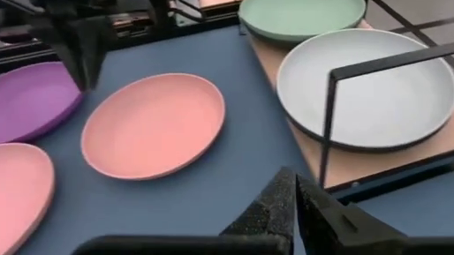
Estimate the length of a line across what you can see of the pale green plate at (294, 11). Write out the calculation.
Actual size ≈ 19.0 cm
Edges: (239, 11), (364, 11)
Apparent size = 364 − 239 = 125 px
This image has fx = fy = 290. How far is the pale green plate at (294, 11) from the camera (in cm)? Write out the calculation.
Distance = focal length × actual size / apparent size = 290 × 19.0 / 125 = 44.1 cm
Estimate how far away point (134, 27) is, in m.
0.573
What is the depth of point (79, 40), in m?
0.325
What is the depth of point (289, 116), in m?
0.306
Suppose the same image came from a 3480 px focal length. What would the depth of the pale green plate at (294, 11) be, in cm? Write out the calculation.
Distance = focal length × actual size / apparent size = 3480 × 19.0 / 125 = 529.0 cm
